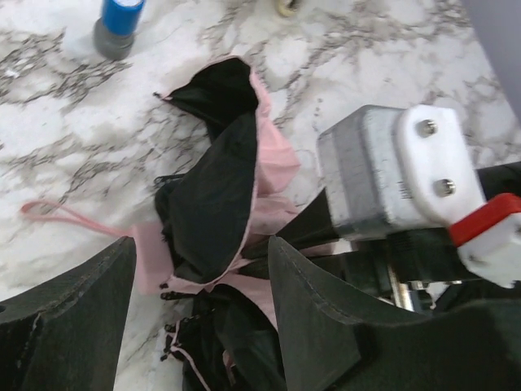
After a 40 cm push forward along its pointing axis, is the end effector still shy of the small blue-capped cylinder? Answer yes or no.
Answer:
no
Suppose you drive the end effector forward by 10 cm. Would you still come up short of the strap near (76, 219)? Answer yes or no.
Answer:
no
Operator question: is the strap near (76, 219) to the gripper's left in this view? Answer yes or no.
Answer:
yes
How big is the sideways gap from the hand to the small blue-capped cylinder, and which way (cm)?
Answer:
6.1 cm left
